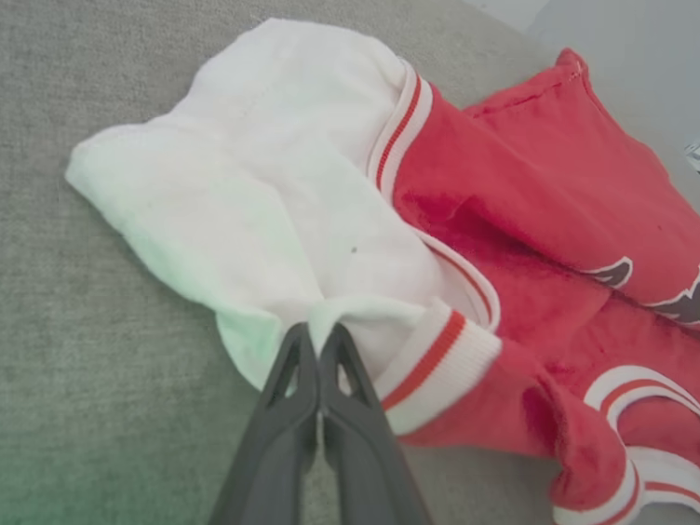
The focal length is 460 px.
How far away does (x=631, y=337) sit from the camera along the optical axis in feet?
0.763

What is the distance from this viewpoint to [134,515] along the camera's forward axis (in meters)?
0.098

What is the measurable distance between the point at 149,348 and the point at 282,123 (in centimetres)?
8.7

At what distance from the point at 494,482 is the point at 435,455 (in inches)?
1.01

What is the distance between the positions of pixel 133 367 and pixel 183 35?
0.133 metres

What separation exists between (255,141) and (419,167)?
63mm

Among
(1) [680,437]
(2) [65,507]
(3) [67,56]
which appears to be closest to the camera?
(2) [65,507]

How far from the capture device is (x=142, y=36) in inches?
6.45

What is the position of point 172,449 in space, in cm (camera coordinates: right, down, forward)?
(-4.3, 4.5, 10.7)

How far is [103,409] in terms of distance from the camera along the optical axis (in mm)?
103

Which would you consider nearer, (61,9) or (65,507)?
(65,507)

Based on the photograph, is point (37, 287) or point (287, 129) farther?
point (287, 129)

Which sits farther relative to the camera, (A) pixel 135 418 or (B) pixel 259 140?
(B) pixel 259 140

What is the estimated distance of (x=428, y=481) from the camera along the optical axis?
0.142 m

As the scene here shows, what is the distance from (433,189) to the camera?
0.591ft

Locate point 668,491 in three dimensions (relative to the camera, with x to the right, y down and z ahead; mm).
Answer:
(140, 101, 204)

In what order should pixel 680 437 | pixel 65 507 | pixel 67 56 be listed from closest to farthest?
pixel 65 507, pixel 67 56, pixel 680 437

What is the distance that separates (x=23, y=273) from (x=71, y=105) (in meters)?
0.059

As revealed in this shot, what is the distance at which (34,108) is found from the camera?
128 mm

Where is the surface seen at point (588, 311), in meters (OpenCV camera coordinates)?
(0.108, 0.022, 0.213)

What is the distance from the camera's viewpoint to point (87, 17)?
15.6 cm

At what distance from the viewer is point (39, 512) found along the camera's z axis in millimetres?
90
